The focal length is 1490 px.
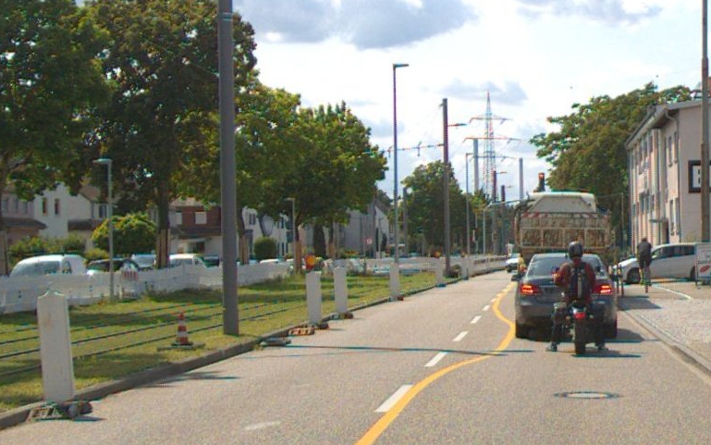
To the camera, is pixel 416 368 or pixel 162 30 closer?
pixel 416 368

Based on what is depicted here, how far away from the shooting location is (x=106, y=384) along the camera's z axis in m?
18.7

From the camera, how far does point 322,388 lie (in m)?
17.6

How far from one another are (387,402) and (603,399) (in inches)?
88.3

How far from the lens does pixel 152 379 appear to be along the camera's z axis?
20.2 m

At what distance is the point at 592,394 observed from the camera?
52.0ft

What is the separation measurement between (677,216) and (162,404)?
55693 millimetres

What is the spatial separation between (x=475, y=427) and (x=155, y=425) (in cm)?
329

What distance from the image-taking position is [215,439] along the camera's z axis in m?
12.8

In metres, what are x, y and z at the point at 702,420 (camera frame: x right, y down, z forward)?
(3.09, 1.70, 13.09)

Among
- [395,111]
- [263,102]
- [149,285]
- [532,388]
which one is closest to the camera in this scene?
[532,388]

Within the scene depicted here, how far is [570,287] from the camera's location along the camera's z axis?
22.7 m

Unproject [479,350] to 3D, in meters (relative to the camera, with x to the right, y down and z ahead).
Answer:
(1.95, 1.93, 23.63)

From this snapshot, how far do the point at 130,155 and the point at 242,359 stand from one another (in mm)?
33756

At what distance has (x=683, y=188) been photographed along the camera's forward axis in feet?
218

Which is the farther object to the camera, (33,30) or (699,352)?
(33,30)

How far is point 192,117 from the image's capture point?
5890 centimetres

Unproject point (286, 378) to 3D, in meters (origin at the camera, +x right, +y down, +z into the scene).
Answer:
(-0.87, 1.92, 19.58)

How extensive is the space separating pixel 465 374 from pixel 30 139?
26.4 m

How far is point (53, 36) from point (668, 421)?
34.0 m

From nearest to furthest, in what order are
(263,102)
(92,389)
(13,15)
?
(92,389)
(13,15)
(263,102)

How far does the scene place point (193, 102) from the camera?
193ft
